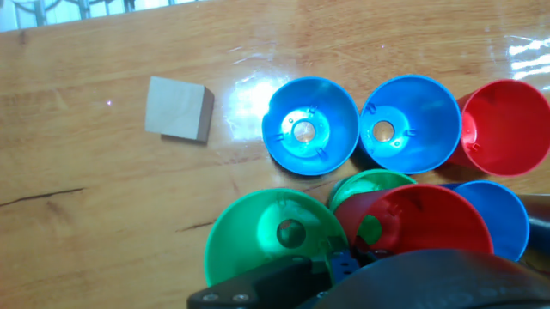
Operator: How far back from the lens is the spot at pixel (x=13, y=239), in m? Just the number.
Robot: 0.389
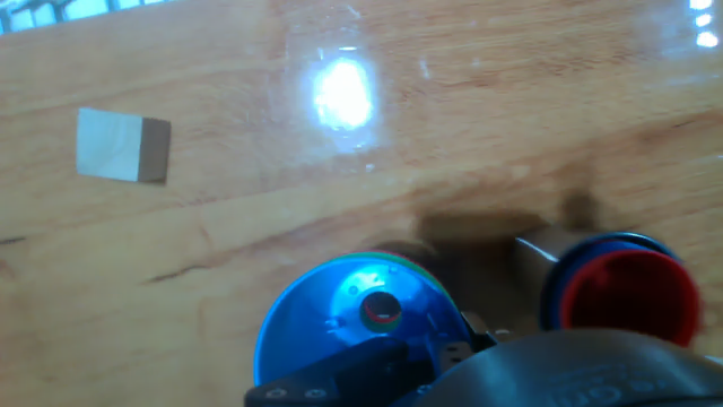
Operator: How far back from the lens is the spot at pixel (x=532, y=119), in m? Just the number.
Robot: 0.419
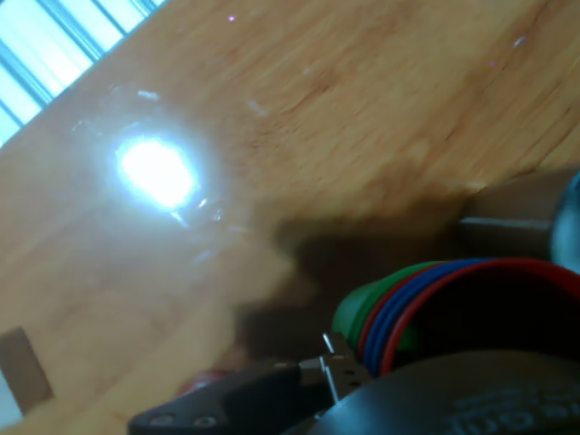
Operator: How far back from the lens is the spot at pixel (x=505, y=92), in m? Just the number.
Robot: 0.393
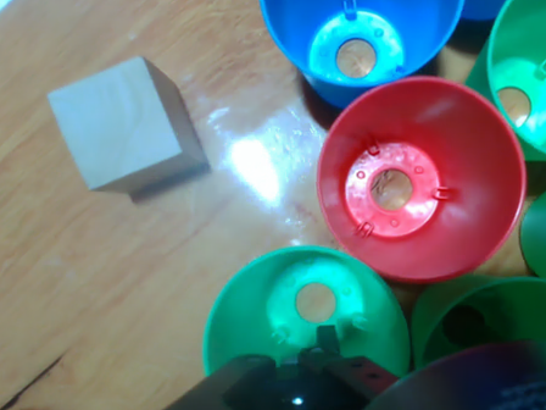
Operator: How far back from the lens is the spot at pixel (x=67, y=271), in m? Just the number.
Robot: 0.310
